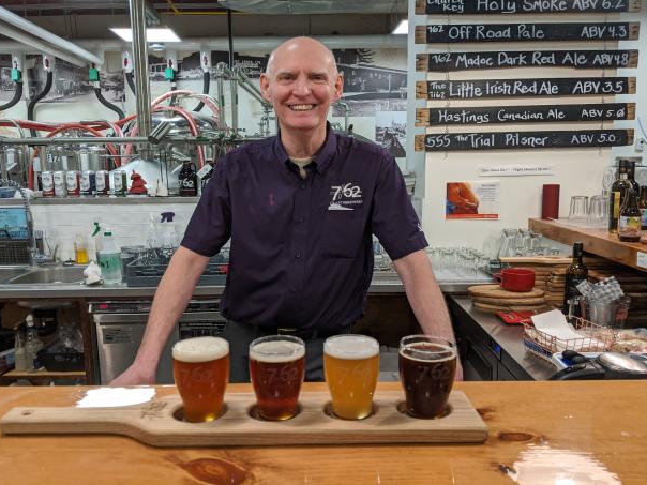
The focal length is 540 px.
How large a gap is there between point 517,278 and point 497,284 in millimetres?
284

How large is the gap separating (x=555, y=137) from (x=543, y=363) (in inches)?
74.8

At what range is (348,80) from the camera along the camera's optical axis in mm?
8209

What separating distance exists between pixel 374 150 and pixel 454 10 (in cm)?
173

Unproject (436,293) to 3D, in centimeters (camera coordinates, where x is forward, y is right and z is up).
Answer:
(177, 37, -17)

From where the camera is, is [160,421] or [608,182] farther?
[608,182]

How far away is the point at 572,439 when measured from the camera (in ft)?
2.69

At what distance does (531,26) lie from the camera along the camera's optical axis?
3.33m

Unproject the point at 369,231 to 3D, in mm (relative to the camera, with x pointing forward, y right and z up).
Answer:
(2067, 173, 41)

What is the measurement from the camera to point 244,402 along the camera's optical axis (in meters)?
0.92

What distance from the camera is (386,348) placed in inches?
120

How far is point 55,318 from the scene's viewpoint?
3.61 meters

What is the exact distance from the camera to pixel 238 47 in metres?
7.90

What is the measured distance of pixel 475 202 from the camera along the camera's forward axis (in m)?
3.57

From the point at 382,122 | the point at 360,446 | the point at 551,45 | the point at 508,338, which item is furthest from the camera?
the point at 382,122

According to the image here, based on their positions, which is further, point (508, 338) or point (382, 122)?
point (382, 122)

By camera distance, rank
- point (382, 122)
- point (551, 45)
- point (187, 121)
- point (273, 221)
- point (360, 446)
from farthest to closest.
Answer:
point (382, 122) → point (187, 121) → point (551, 45) → point (273, 221) → point (360, 446)

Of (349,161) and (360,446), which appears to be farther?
(349,161)

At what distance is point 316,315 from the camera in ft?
6.44

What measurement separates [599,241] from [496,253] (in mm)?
980

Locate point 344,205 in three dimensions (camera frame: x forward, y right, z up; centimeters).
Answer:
(201, 8, 14)

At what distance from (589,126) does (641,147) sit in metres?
2.85

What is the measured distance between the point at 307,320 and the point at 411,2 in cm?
253
